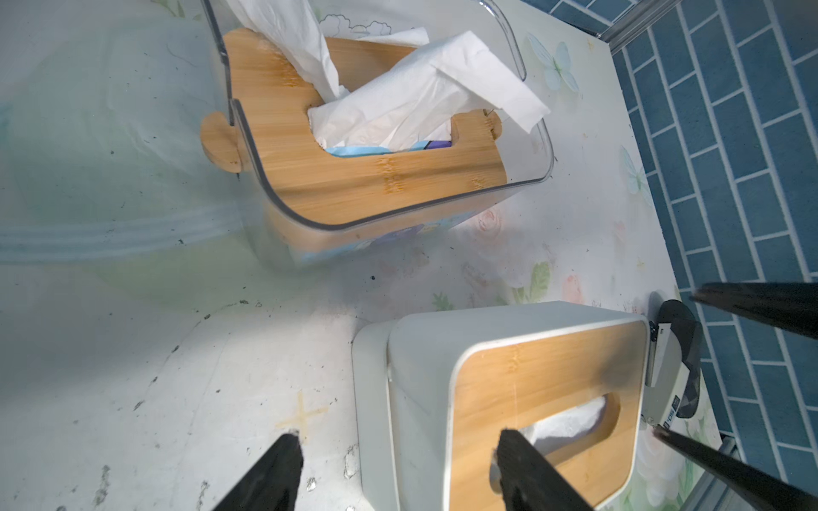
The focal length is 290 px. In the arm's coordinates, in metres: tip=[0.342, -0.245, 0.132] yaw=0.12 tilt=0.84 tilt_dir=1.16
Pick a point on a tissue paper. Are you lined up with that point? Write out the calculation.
Tissue paper: at (450, 78)
Where the gripper would land if it went straight down: (314, 389)
Gap right in the picture ≈ 0.020 m
Gap up in the picture ≈ 0.136 m
Picture right, in the arm's axes = (cos(yaw), sin(yaw)) = (cos(0.12), sin(0.12)) = (0.993, 0.120)
Picture up, in the arm's axes = (-sin(yaw), cos(yaw)) = (-0.120, 0.993)
Move = gap right × picture right + gap up × picture up = 0.020 × (0.993, 0.120) + 0.136 × (-0.120, 0.993) = (0.004, 0.137) m
Goal = tip + move = (0.342, -0.245) + (0.004, 0.137) = (0.346, -0.108) m
Distance to move = √(0.004² + 0.137²) = 0.137 m
Lined up (within 0.02 m)? 0.137 ≥ 0.02, so no
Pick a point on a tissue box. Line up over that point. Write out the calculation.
Tissue box: at (325, 206)
Where the gripper would land if it went straight down: (314, 389)
Gap right in the picture ≈ -0.018 m, after correcting for the viewing angle (in raw pixels, the point is right of the landing spot)
Gap up in the picture ≈ 0.090 m
Picture right, in the arm's axes = (cos(yaw), sin(yaw)) = (cos(0.12), sin(0.12)) = (0.993, 0.120)
Picture up, in the arm's axes = (-sin(yaw), cos(yaw)) = (-0.120, 0.993)
Move = gap right × picture right + gap up × picture up = -0.018 × (0.993, 0.120) + 0.090 × (-0.120, 0.993) = (-0.029, 0.087) m
Goal = tip + move = (0.342, -0.245) + (-0.029, 0.087) = (0.313, -0.158) m
Distance to move = √((-0.029)² + 0.087²) = 0.092 m
Lined up before the move (within 0.02 m)? 0.092 ≥ 0.02, so no
